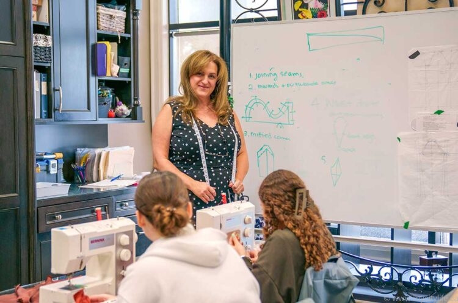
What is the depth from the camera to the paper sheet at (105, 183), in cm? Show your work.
Opposite edges: (81, 185), (136, 184)
True size across the line of sight ≈ 36.9 cm
Apparent size = √((136 - 81)² + (185 - 184)²) = 55 px
Focal length ≈ 600 px
Distance from the camera = focal length · true size / apparent size = 600 · 36.9 / 55 = 402.5 cm
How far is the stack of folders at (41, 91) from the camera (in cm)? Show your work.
Opposite edges: (40, 72), (41, 118)
True size across the line of sight ≈ 27.9 cm
Apparent size = √((41 - 40)² + (118 - 72)²) = 46 px
Distance from the camera = focal length · true size / apparent size = 600 · 27.9 / 46 = 363.9 cm
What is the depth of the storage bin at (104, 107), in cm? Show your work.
Opposite edges: (104, 97), (104, 118)
True size across the line of sight ≈ 14.5 cm
Apparent size = 118 - 97 = 21 px
Distance from the camera = focal length · true size / apparent size = 600 · 14.5 / 21 = 414.3 cm
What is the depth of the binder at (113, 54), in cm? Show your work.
Opposite edges: (113, 42), (115, 64)
True size across the line of sight ≈ 15.5 cm
Apparent size = √((115 - 113)² + (64 - 42)²) = 22 px
Distance from the camera = focal length · true size / apparent size = 600 · 15.5 / 22 = 422.7 cm
